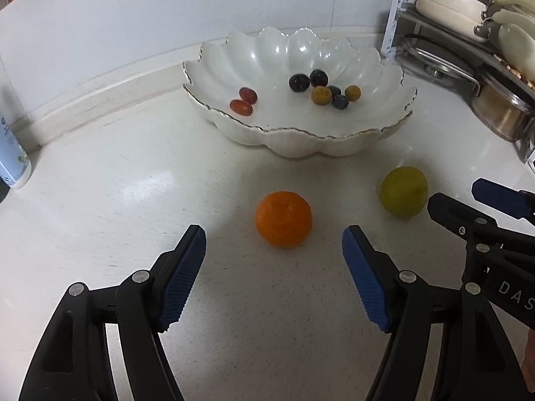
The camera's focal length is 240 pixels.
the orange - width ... 0.04 m
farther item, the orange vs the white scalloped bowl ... the white scalloped bowl
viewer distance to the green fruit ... 0.19 m
